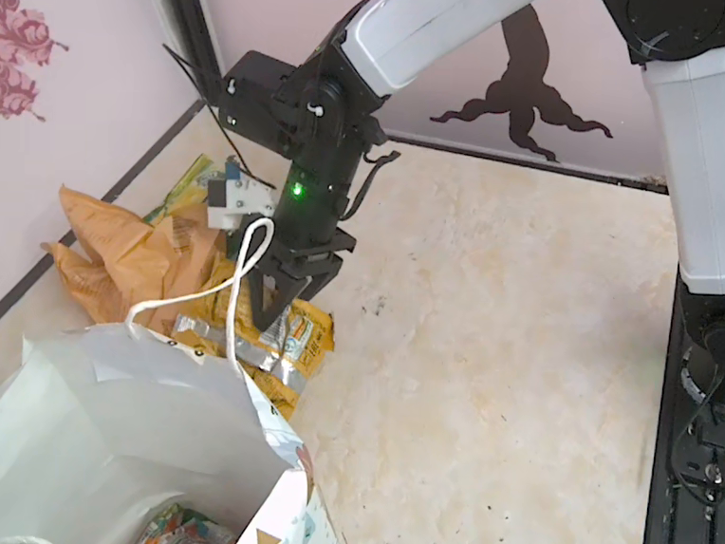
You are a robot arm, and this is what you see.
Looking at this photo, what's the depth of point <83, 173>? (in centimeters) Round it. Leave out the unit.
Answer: 89
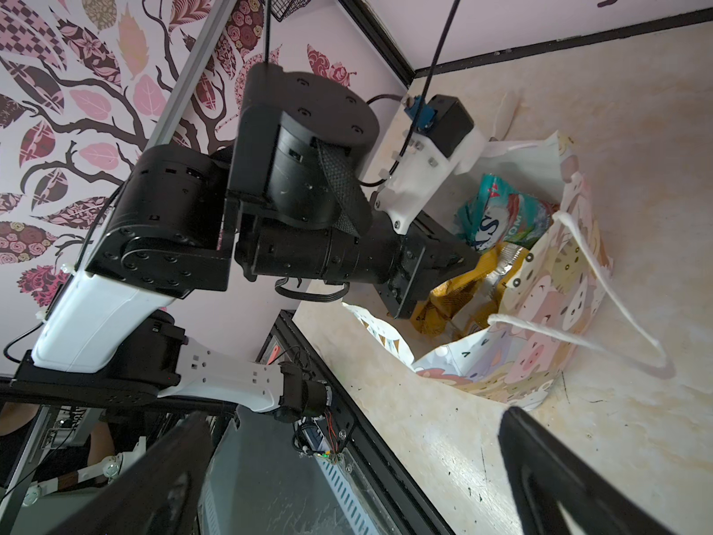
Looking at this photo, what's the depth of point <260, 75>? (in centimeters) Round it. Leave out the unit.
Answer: 14
